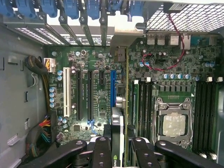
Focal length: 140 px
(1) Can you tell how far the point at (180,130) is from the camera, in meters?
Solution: 0.260 meters
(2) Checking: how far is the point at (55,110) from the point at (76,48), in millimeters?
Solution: 118 millimeters
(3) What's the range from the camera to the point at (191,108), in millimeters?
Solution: 262 millimeters
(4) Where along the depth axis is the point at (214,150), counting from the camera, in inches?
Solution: 10.6 inches
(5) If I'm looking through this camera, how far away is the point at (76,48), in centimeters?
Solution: 24.6 centimeters
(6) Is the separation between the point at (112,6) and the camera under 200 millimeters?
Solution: yes
